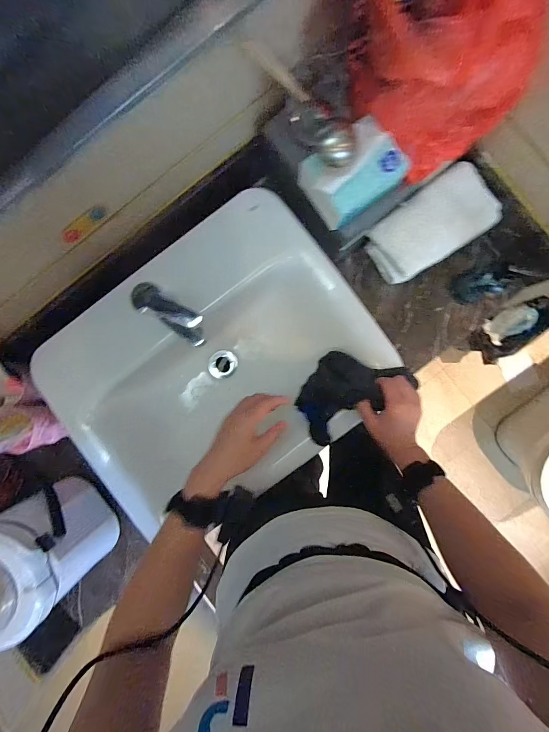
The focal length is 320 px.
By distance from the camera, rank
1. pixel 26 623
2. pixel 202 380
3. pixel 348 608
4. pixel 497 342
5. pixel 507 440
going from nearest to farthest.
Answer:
pixel 348 608
pixel 26 623
pixel 202 380
pixel 497 342
pixel 507 440

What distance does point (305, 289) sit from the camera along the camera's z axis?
2.027ft

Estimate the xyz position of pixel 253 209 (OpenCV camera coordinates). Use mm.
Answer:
(-35, -265, 548)

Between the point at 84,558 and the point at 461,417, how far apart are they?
1.26 meters

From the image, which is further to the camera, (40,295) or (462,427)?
(462,427)

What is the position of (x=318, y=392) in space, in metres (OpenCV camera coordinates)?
(0.076, 0.045, 0.560)

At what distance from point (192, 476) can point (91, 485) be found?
327 mm

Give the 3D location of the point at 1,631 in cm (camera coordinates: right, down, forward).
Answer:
(-36.4, 35.4, 43.1)

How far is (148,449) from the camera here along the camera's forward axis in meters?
0.61

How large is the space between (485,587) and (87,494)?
623mm

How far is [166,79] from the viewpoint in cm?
35.7

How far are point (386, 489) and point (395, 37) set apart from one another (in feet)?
1.82

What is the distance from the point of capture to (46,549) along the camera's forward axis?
0.47m

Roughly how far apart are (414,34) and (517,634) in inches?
25.25

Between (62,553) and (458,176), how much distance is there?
0.87 meters

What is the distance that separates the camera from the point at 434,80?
38.3 centimetres

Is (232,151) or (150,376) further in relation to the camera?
(150,376)

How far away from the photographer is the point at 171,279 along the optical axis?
570 millimetres

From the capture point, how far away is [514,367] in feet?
3.96

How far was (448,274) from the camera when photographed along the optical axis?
631 millimetres

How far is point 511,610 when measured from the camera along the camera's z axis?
1.123ft

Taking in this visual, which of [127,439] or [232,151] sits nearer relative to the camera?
[232,151]

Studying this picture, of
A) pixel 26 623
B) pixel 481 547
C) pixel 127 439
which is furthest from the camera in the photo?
pixel 127 439
